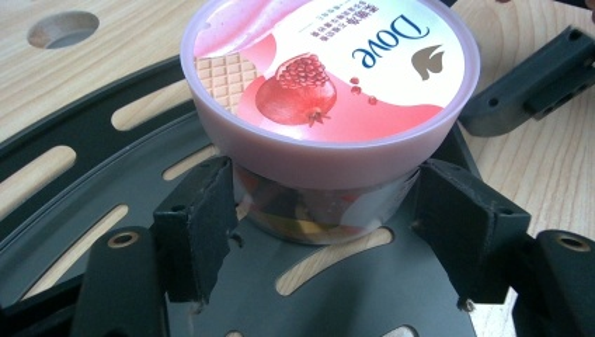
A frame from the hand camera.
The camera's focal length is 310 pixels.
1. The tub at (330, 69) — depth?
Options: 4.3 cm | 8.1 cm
8.1 cm
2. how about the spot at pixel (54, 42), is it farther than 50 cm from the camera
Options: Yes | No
No
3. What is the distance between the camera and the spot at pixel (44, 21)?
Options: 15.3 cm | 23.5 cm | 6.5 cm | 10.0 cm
23.5 cm
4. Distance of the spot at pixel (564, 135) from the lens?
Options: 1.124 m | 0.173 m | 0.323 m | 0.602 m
0.173 m
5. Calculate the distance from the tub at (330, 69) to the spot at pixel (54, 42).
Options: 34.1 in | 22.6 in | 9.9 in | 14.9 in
9.9 in
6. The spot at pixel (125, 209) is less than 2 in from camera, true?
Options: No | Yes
No
